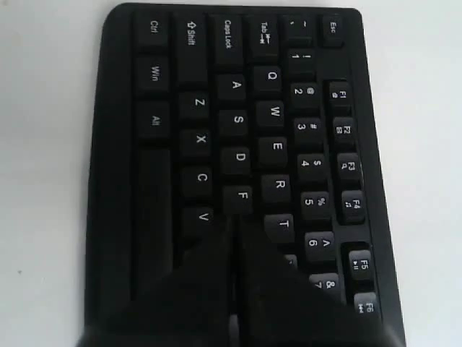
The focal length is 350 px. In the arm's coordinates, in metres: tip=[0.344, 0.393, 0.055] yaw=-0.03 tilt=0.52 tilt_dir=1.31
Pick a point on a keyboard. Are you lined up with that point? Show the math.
Keyboard: at (233, 110)
Spot straight below the gripper: (218, 246)
Error right in the picture ≈ 0.006 m
Error up in the picture ≈ 0.066 m
Picture right, in the arm's axes = (cos(yaw), sin(yaw)) = (cos(-0.03), sin(-0.03)) = (1.000, -0.030)
Picture up, in the arm's axes = (-sin(yaw), cos(yaw)) = (0.030, 1.000)
Move = error right × picture right + error up × picture up = 0.006 × (1.000, -0.030) + 0.066 × (0.030, 1.000) = (0.008, 0.066) m
Goal = tip + move = (0.344, 0.393) + (0.008, 0.066) = (0.352, 0.459) m
Length of the move = √(0.008² + 0.066²) = 0.066 m
Lined up (within 0.02 m)? 0.066 ≥ 0.02, so no
